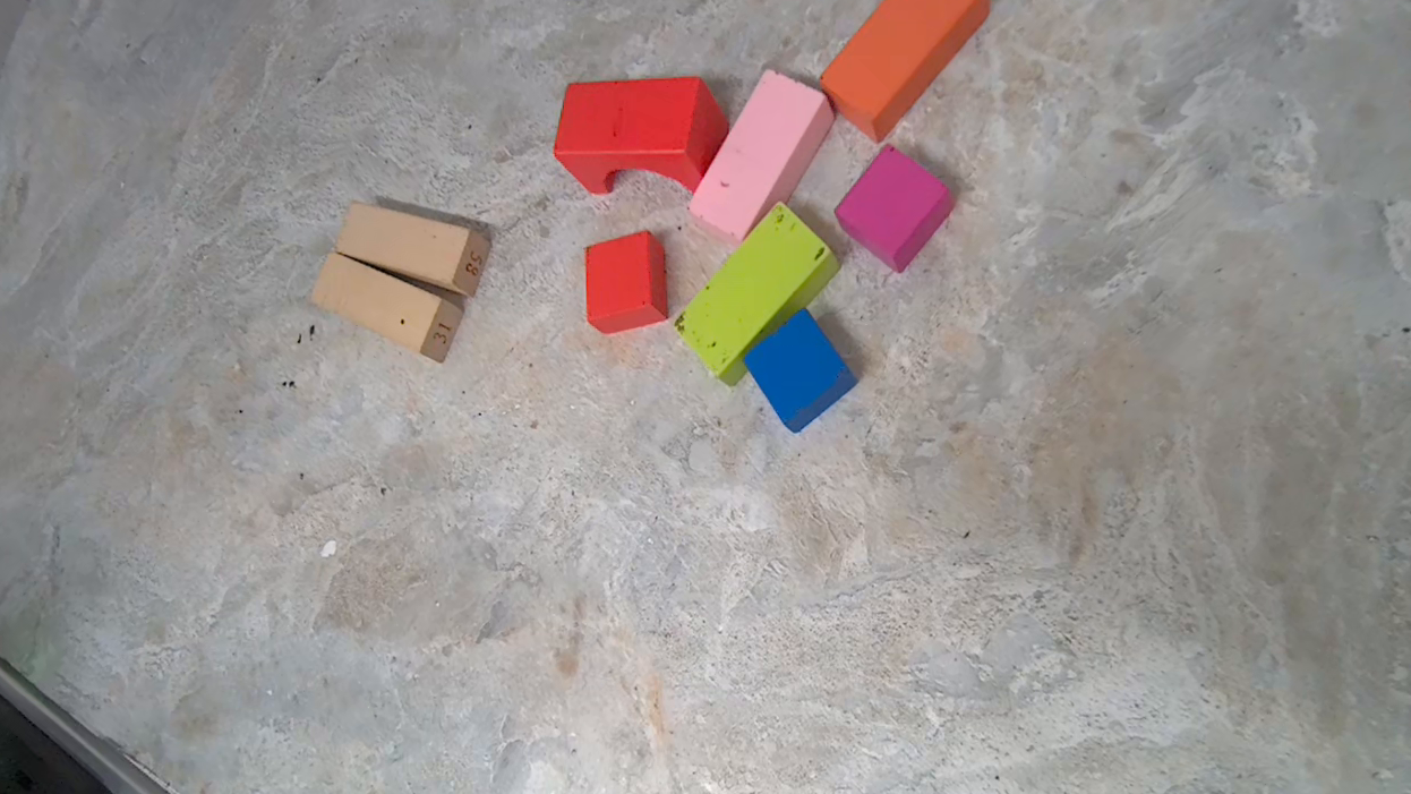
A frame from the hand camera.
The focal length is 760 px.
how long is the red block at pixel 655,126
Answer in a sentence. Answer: The physical length of the red block at pixel 655,126 comes to roughly 0.070 metres.
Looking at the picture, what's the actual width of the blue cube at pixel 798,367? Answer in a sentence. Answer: The blue cube at pixel 798,367 measures 0.029 metres across.
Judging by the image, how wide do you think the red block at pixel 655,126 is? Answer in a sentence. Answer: The physical width of the red block at pixel 655,126 comes out to 0.033 metres.
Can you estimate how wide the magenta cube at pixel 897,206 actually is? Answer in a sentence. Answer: The physical width of the magenta cube at pixel 897,206 comes out to 0.033 metres.
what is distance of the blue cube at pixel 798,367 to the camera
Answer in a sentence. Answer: The blue cube at pixel 798,367 has a depth from the camera of 0.276 metres.
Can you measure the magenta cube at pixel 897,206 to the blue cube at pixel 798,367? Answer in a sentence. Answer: The 3D distance between the magenta cube at pixel 897,206 and the blue cube at pixel 798,367 comes to 0.064 metres.
